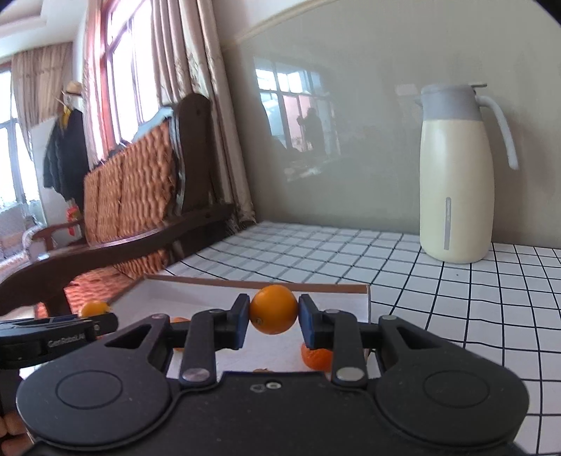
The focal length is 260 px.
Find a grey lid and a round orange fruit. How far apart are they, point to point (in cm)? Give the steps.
Grey lid: pixel (445, 102), depth ~ 27.1 cm
Round orange fruit: pixel (273, 309), depth ~ 12.8 cm
Gap in the image plane ~ 32.8 cm
Depth gap = 27.1 - 12.8 = 14.3 cm
Straight-line distance = sqrt(gap in the image plane**2 + depth gap**2) = sqrt(32.8**2 + 14.3**2) = 35.8 cm
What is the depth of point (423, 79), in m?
0.369
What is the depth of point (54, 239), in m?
1.650
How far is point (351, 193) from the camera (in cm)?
56.3
